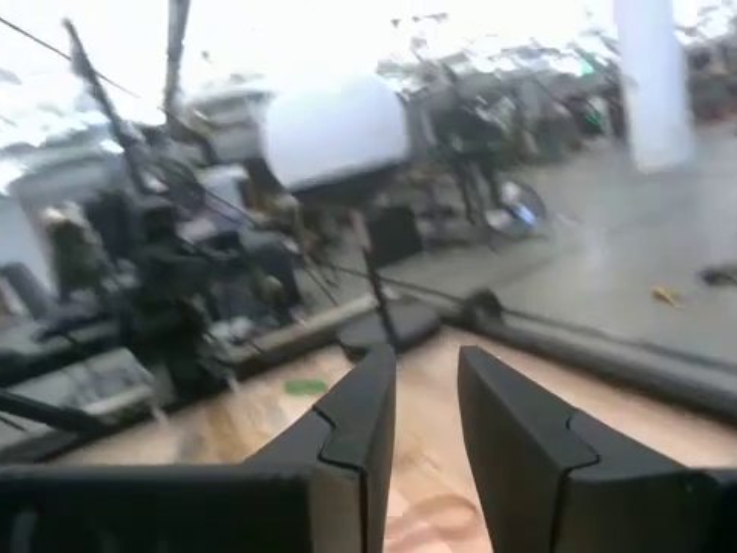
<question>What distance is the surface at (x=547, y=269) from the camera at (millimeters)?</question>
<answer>approx. 3681 millimeters</answer>
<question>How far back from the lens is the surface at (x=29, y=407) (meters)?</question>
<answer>approx. 0.647 meters</answer>
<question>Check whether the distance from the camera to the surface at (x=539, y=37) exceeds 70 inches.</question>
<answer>yes</answer>
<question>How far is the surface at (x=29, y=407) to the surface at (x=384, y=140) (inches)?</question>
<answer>approx. 22.5 inches</answer>
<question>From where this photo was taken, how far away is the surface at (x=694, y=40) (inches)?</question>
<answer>approx. 155.6 inches</answer>
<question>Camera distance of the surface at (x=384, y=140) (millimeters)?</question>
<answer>approx. 643 millimeters</answer>
